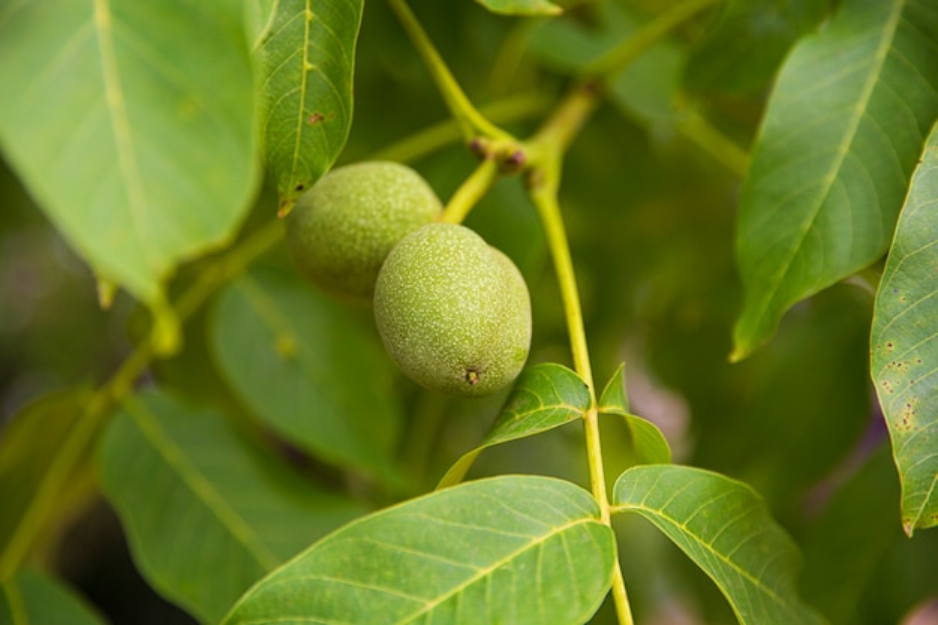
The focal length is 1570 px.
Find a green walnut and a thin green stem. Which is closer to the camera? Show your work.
Green walnut: at (453, 311), depth ≈ 38.6 cm
Thin green stem: at (454, 132), depth ≈ 51.4 cm
Depths: 38.6 < 51.4
Answer: green walnut
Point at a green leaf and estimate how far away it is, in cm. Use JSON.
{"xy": [309, 370], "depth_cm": 49.3}
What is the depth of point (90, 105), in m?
0.33
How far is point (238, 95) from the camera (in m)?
0.34
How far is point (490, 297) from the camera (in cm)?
39.0
